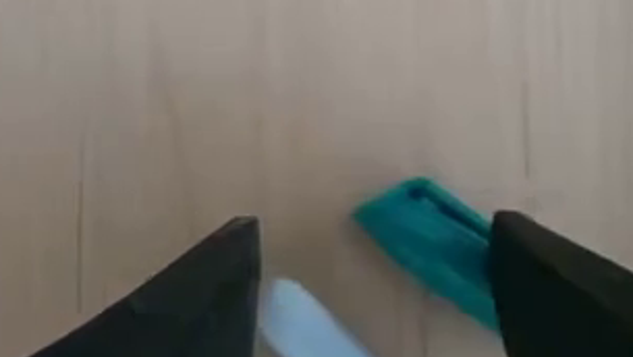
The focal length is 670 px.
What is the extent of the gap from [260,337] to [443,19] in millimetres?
60

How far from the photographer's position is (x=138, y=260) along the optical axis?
10.5cm

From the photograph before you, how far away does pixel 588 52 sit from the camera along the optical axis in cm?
11.8

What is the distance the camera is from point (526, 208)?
11.8 cm

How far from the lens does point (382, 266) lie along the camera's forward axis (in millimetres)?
113

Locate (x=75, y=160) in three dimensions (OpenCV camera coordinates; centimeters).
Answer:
(-3.7, -0.3, 10.3)

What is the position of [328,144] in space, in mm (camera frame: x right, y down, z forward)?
(2, -6, 110)

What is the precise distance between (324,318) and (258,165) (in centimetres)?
2.7

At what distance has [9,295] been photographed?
0.102 m

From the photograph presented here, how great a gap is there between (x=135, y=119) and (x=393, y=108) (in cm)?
4.2

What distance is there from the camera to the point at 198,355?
72 mm

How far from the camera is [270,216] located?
109mm

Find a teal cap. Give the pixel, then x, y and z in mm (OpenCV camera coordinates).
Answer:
(430, 241), at (18, 10, 109)

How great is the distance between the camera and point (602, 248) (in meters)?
0.121

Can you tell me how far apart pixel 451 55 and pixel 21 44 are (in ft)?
0.226
